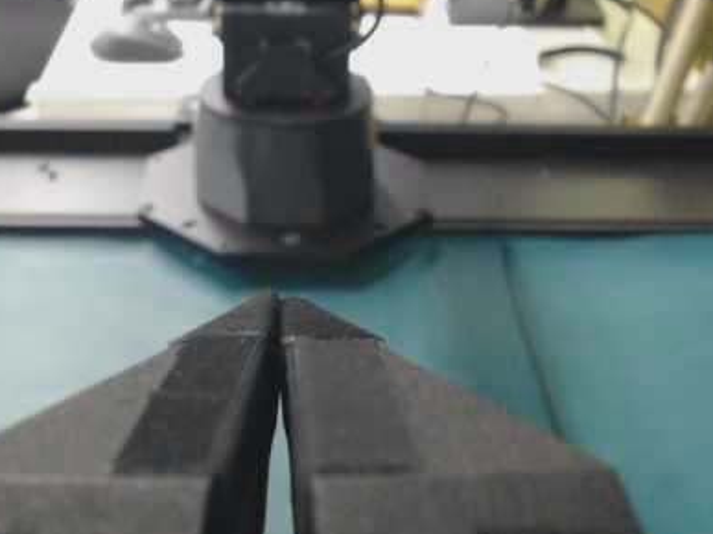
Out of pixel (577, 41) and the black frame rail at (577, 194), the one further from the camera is pixel (577, 41).
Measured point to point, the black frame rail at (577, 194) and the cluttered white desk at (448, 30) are 0.501 m apart.
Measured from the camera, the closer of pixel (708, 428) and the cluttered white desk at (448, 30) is pixel (708, 428).
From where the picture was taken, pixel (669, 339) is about 0.706 m away.
